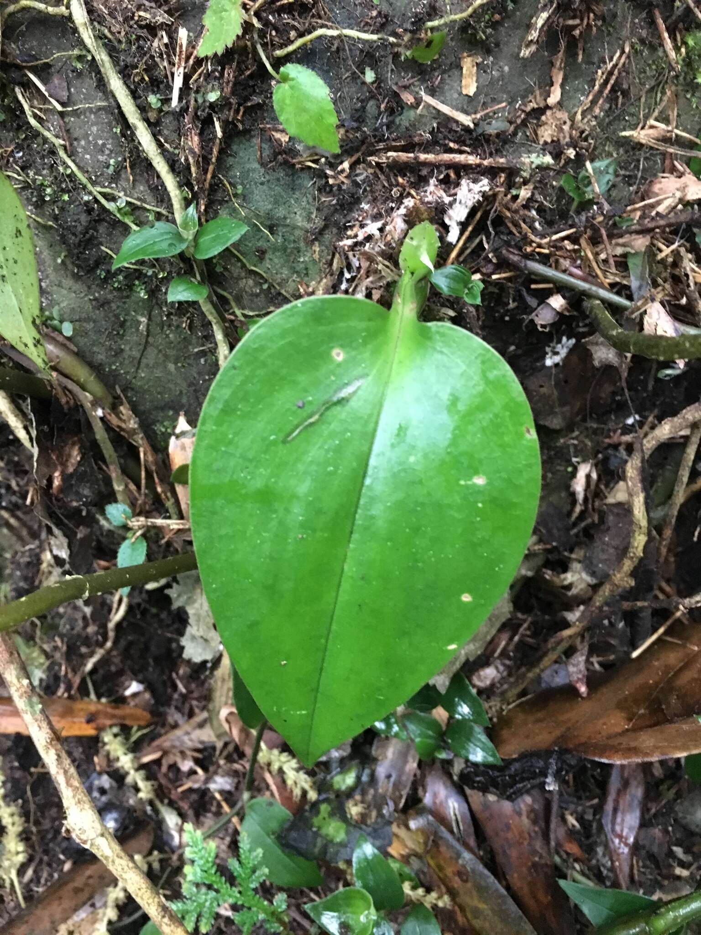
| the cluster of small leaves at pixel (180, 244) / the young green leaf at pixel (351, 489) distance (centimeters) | 9.6 |
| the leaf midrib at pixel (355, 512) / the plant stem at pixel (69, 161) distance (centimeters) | 14.7 |
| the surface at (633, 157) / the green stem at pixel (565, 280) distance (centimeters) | 4.6 |
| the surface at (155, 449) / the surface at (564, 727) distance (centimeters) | 16.7 |
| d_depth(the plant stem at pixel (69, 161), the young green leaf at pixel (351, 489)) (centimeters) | 5.2 |
